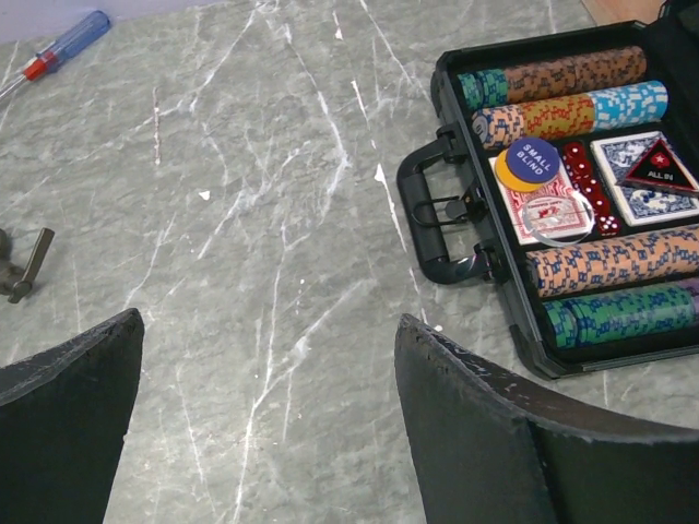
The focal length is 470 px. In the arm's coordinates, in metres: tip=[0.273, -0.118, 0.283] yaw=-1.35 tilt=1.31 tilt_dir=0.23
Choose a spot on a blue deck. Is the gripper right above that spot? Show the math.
Blue deck: pixel (642, 191)
Going straight down, the gripper lands at: (293, 416)
Gap right in the picture ≈ 0.315 m
Gap up in the picture ≈ 0.191 m
Picture right, in the arm's axes = (cos(yaw), sin(yaw)) = (cos(-1.35), sin(-1.35)) = (0.219, -0.976)
Picture up, in the arm's axes = (-sin(yaw), cos(yaw)) = (0.976, 0.219)
Move = gap right · picture right + gap up · picture up = 0.315 · (0.219, -0.976) + 0.191 · (0.976, 0.219) = (0.255, -0.266) m
Goal = tip + move = (0.273, -0.118) + (0.255, -0.266) = (0.528, -0.384) m
Length of the move = √(0.255² + (-0.266)²) = 0.368 m
Lined up (within 0.02 m)? 0.368 ≥ 0.02, so no
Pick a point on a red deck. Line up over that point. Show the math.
Red deck: pixel (513, 205)
Going straight down, the gripper lands at: (293, 416)
Gap right in the picture ≈ 0.199 m
Gap up in the picture ≈ 0.179 m
Picture right, in the arm's axes = (cos(yaw), sin(yaw)) = (cos(-1.35), sin(-1.35)) = (0.219, -0.976)
Picture up, in the arm's axes = (-sin(yaw), cos(yaw)) = (0.976, 0.219)
Move = gap right · picture right + gap up · picture up = 0.199 · (0.219, -0.976) + 0.179 · (0.976, 0.219) = (0.218, -0.155) m
Goal = tip + move = (0.273, -0.118) + (0.218, -0.155) = (0.491, -0.273) m
Length of the move = √(0.218² + (-0.155)²) = 0.267 m
Already lined up (within 0.02 m)? 0.267 ≥ 0.02, so no
